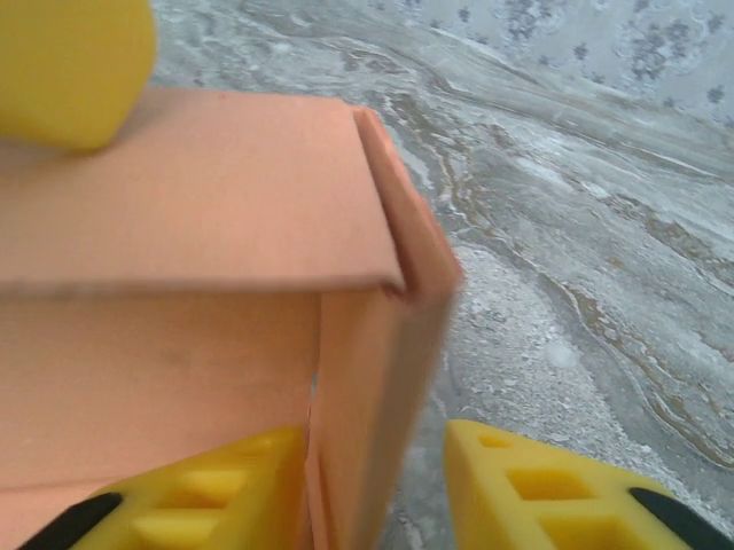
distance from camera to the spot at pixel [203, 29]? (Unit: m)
0.346 m.
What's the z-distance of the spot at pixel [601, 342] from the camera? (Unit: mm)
176 mm.
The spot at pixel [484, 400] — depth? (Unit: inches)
5.9 in.
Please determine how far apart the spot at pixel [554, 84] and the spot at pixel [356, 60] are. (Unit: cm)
16.9 cm.
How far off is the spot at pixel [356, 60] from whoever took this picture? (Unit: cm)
34.7 cm.
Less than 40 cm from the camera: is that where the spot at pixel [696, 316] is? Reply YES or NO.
YES.
